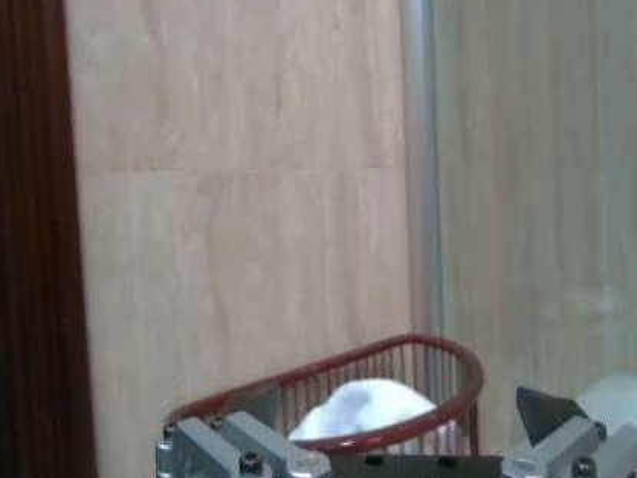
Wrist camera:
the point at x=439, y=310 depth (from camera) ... 79.1 centimetres
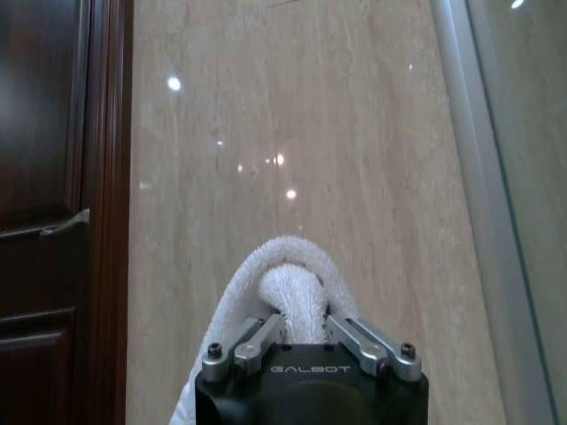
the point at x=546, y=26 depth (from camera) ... 40.9 centimetres
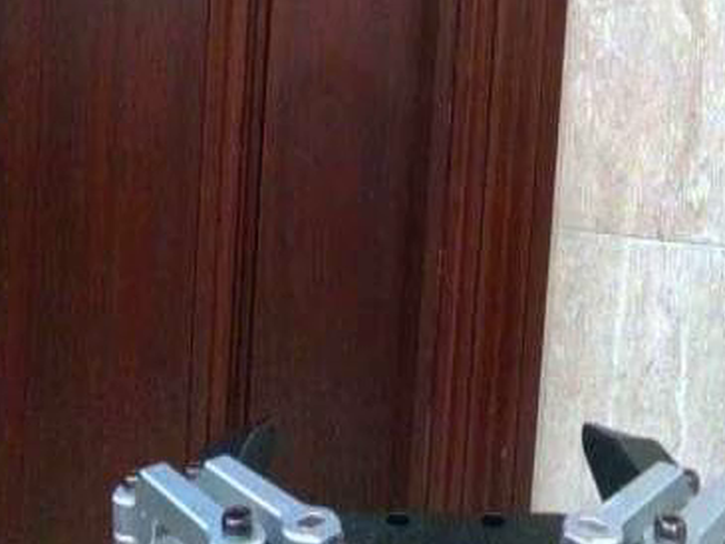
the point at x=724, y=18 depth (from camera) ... 39.6 centimetres
